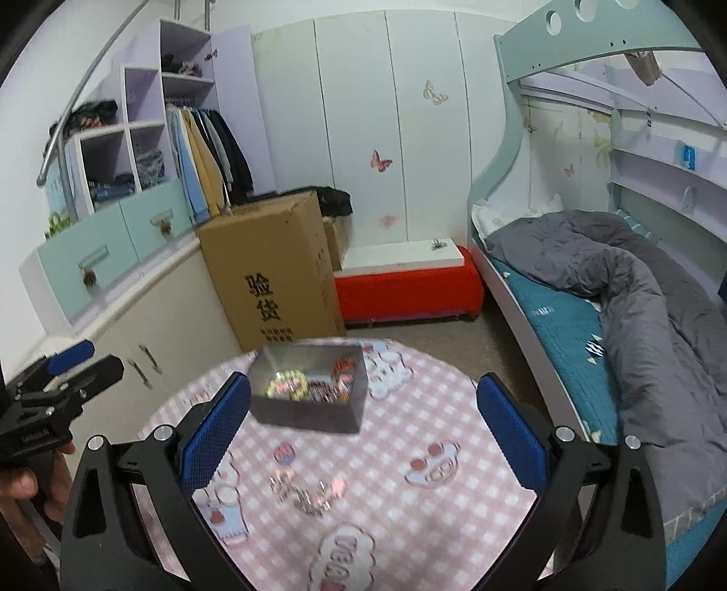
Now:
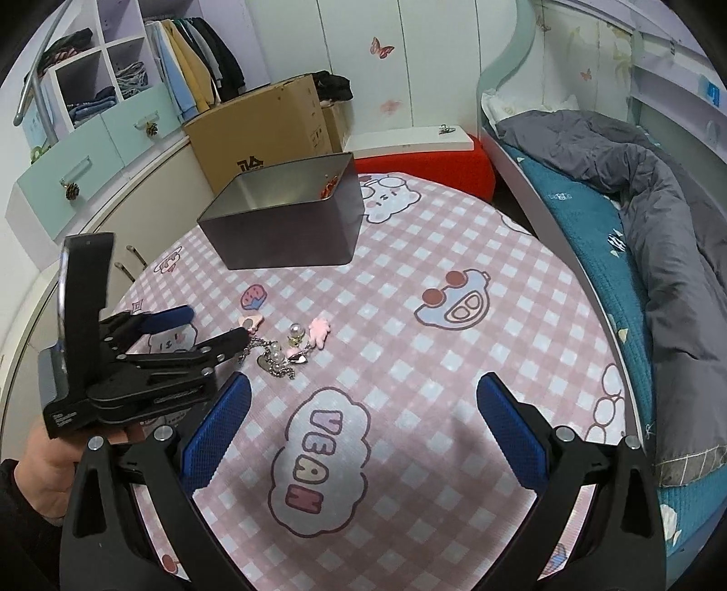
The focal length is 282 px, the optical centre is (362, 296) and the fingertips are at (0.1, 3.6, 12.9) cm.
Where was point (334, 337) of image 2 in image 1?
[350, 491]
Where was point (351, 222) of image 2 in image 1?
[358, 397]
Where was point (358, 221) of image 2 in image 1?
[364, 396]
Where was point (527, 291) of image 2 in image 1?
[486, 455]
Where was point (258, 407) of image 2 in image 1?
[297, 534]
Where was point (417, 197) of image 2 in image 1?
[410, 374]
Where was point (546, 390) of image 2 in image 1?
[492, 522]
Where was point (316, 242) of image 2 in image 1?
[332, 415]
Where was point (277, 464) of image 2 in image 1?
[313, 569]
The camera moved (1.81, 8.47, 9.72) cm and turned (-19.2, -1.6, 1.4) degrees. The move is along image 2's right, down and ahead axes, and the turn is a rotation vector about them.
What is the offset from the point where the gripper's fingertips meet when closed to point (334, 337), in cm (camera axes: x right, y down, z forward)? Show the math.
Same point in image 1: (350, 491)
Lens distortion: too large to triangulate
Estimated depth ≈ 20.3 cm
Right of the camera = (x − centre x) × depth ÷ focal length = (334 − 362) × 20.3 ÷ 282 = -2.0 cm
Down from the camera = (y − centre y) × depth ÷ focal length = (337 − 296) × 20.3 ÷ 282 = 3.0 cm
Offset = (right, down, depth) − fingertips = (-2.0, 3.0, 20.3) − (0.1, 3.6, 12.9) = (-2.1, -0.6, 7.4) cm
If I closed now, would that point be between the fingertips? no
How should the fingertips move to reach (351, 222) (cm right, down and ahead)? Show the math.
Same point in image 1: (358, 397)
Lens distortion: too large to triangulate
Estimated depth ≈ 24.8 cm
Right of the camera ≈ -1.0 cm
Down from the camera ≈ -6.7 cm
Offset = (right, down, depth) − fingertips = (-1.0, -6.7, 24.8) − (0.1, 3.6, 12.9) = (-1.1, -10.3, 11.9) cm
If I closed now, would that point be between the fingertips? no
